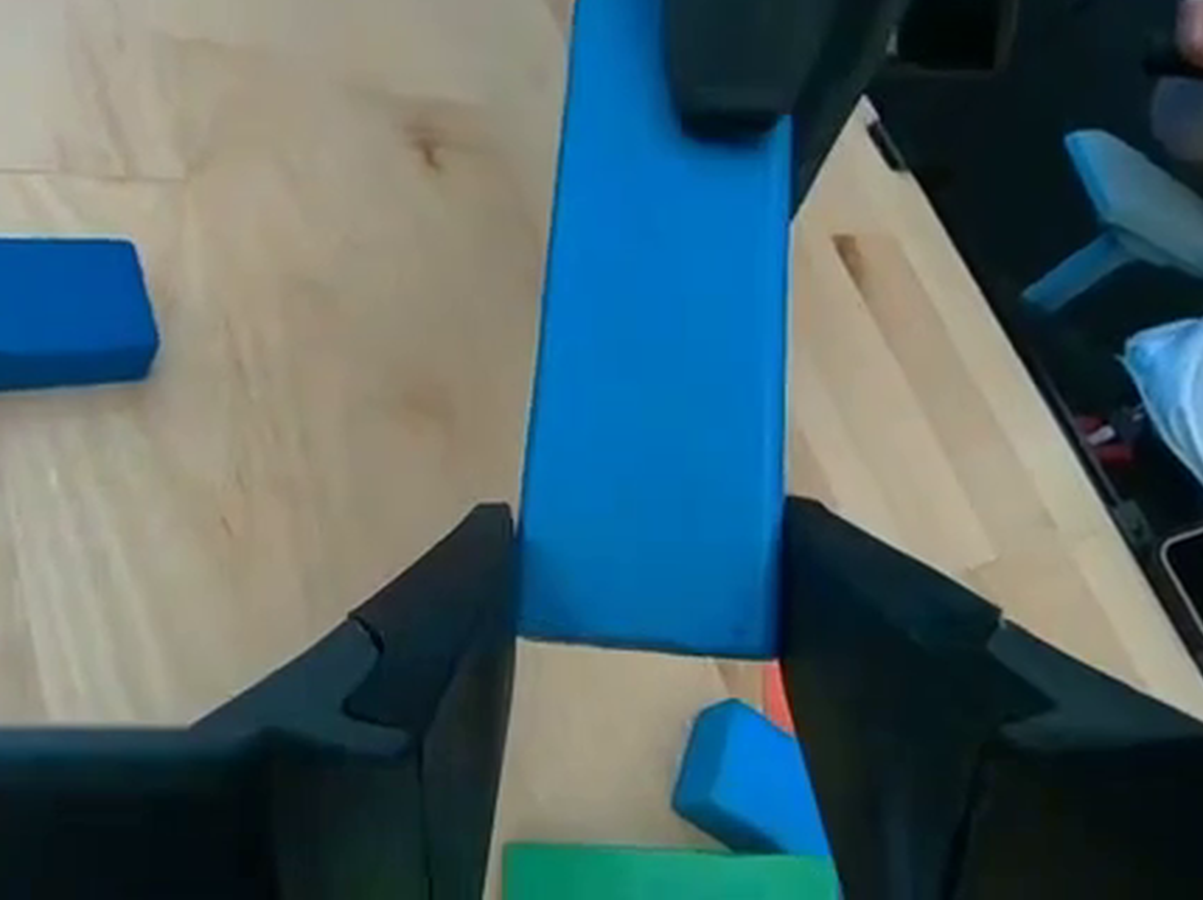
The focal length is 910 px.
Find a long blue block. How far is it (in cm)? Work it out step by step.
Position in the image: (654, 427)
Opposite edges: (541, 306), (785, 316)
Size in the image = √((785 − 541)² + (316 − 306)²) = 244 px
Actual size ≈ 2.8 cm
Depth = focal length × actual size ÷ size in the image = 910 × 2.8 ÷ 244 = 10.4 cm
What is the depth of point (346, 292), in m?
0.21
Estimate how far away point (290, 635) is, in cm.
17.0
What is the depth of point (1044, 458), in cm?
35.4
